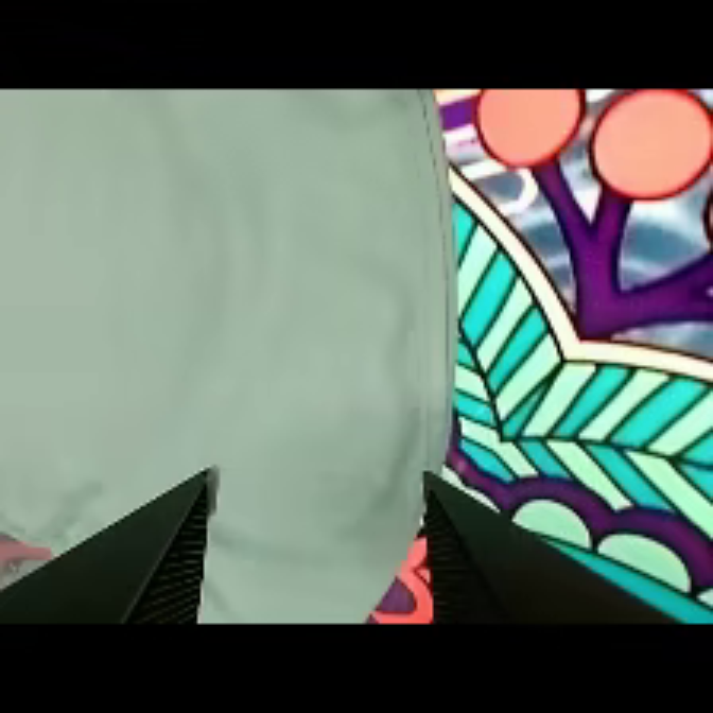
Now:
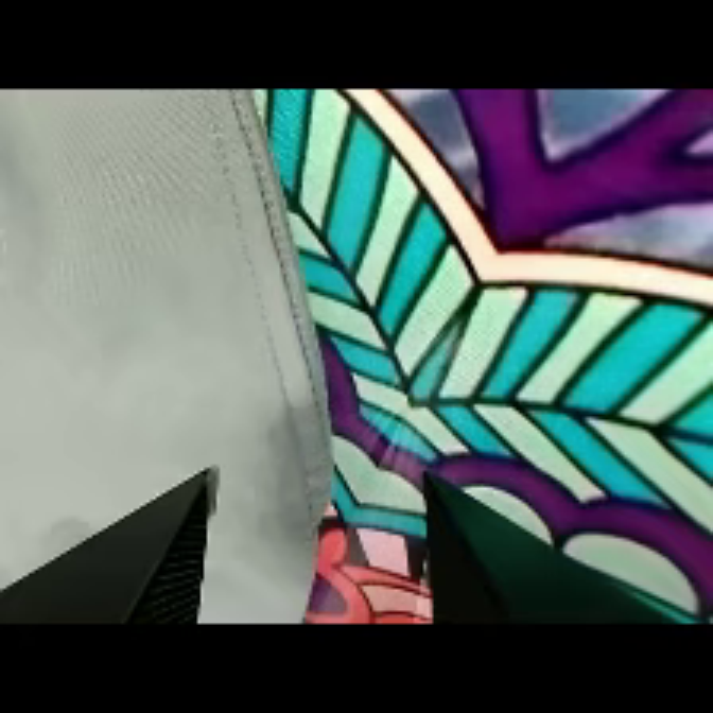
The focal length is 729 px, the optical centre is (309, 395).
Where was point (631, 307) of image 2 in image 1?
[662, 379]
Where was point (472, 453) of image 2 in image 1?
[540, 475]
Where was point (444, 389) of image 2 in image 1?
[526, 430]
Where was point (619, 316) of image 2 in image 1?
[653, 385]
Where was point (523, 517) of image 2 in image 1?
[568, 522]
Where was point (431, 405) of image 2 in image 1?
[515, 441]
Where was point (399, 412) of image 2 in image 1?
[491, 446]
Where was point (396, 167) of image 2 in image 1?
[520, 284]
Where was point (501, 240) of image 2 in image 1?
[583, 334]
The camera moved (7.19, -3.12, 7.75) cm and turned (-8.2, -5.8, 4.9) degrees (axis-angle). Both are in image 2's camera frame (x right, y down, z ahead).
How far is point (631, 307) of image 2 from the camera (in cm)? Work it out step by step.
Match in image 1: (662, 379)
Lens distortion: small
With the camera's turn undone = (662, 379) rotated by (8.2, 5.8, -4.9) degrees = (758, 234)
Parallax in x = 758 - 631 = 127 px
Pixels from centre = 758 - 309 = 449 px
Depth = (focal length · move right - pixels from centre · move ahead) / parallax = (729 · 7.19 - 449 · 7.75) / 127 = (5241.51 - 3479.75) / 127 = 1761.76 / 127 = 13.9 cm
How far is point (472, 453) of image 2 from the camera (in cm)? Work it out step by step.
Match in image 1: (540, 475)
Lens distortion: small
With the camera's turn undone = (540, 475) rotated by (8.2, 5.8, -4.9) degrees = (625, 347)
Parallax in x = 625 - 472 = 153 px
Pixels from centre = 625 - 309 = 316 px
Depth = (focal length · move right - pixels from centre · move ahead) / parallax = (729 · 7.19 - 316 · 7.75) / 153 = (5241.51 - 2449) / 153 = 2792.51 / 153 = 18.3 cm
